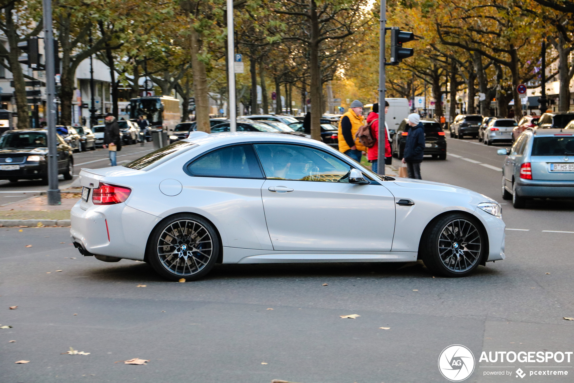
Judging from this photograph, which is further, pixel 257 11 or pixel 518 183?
pixel 257 11

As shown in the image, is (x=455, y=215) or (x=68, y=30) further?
(x=68, y=30)

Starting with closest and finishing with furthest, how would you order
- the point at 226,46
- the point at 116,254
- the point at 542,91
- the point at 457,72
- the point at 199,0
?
the point at 116,254 < the point at 199,0 < the point at 226,46 < the point at 542,91 < the point at 457,72

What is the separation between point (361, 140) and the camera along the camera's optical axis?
1538 cm

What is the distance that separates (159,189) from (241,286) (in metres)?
1.23

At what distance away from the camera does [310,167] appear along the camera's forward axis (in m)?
7.29

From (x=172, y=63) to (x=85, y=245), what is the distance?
1747 inches

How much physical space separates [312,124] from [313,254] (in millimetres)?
21401

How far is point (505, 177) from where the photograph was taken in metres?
15.1

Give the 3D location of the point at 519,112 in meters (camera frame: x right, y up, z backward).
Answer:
(14.67, 4.94, -45.25)

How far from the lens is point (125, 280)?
285 inches

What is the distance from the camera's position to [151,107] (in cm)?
5656

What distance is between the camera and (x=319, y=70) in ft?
136

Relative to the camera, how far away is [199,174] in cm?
716

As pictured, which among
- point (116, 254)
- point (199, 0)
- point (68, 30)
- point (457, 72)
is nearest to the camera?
point (116, 254)

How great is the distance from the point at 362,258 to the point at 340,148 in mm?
8006

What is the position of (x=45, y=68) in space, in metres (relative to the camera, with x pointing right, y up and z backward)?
(-4.73, 2.40, -14.09)

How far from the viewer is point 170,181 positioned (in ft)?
23.0

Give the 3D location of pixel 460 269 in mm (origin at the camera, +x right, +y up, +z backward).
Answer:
(1791, -803, -7414)

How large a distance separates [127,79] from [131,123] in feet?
12.8

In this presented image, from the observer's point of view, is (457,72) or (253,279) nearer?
(253,279)

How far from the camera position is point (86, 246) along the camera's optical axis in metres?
6.92

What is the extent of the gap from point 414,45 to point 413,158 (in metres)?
37.7
